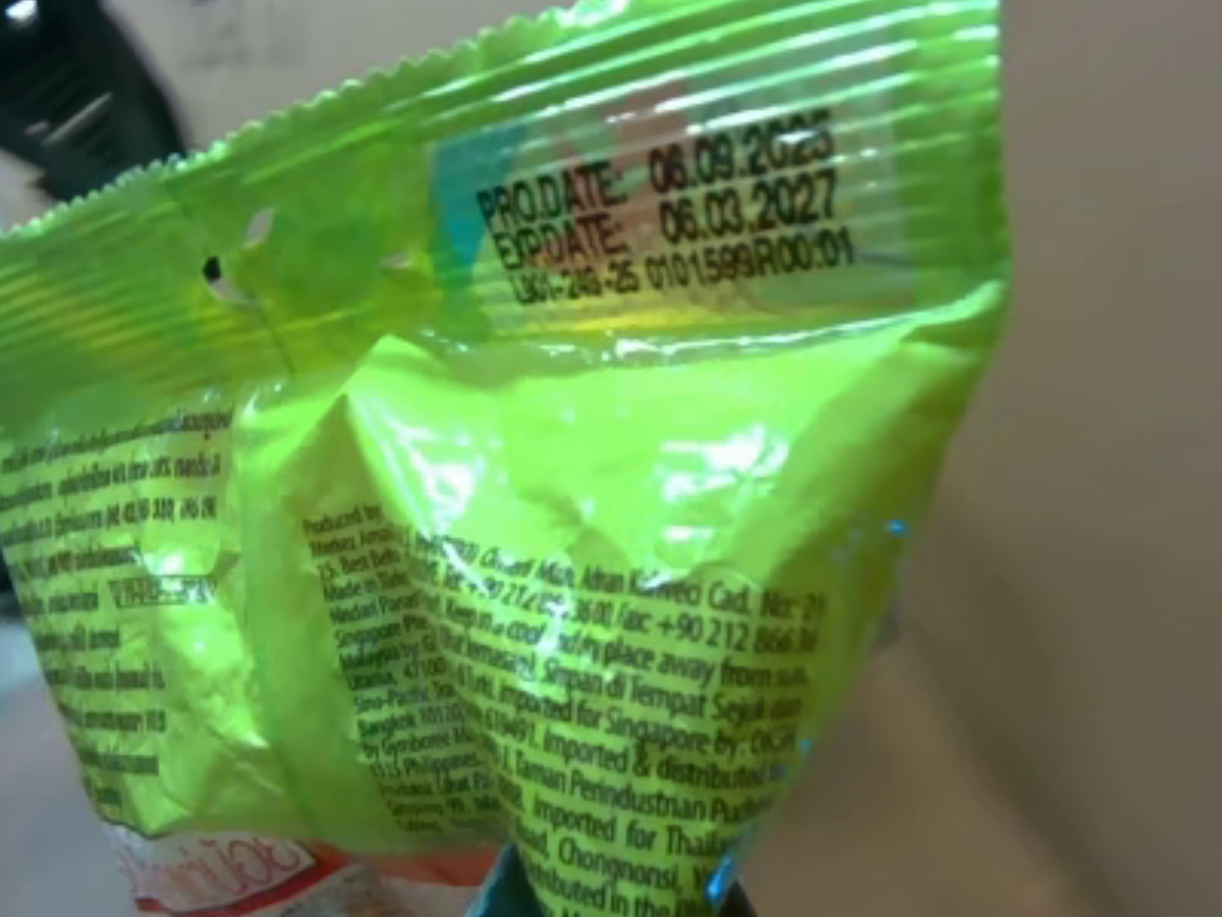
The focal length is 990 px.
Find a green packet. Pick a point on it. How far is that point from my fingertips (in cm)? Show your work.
Where the fingertips would meet: pixel (611, 866), depth ≈ 9.5 cm
Green packet: pixel (456, 487), depth ≈ 7.9 cm
Forward = object depth − fingertip depth = 7.9 − 9.5 = -1.6 cm
Right of the fingertips ≈ -1.2 cm
Down from the fingertips ≈ -3.6 cm
Total distance = √(forward² + right² + down²) = √((-1.6)² + (-1.2)² + (-3.6)²) = 4.1 cm
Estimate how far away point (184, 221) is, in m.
0.093
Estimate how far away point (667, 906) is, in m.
0.066
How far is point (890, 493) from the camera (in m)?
0.070
